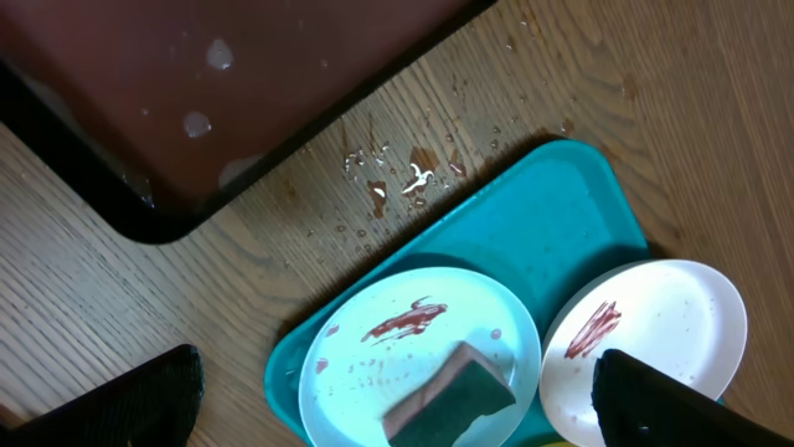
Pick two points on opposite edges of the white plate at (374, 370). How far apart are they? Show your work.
Real span: about 18.1 cm
Opposite edges: (307, 356), (539, 356)
Apparent span = 539 - 307 = 232 px
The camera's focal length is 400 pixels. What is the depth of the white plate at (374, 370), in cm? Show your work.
Distance from the camera = focal length * real span / apparent span = 400 * 18.1 / 232 = 31.2 cm
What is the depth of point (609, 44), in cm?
29.2
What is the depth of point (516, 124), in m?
0.291
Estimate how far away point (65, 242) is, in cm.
24.4
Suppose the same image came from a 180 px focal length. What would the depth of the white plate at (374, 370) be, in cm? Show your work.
Distance from the camera = focal length * real span / apparent span = 180 * 18.1 / 232 = 14.0 cm
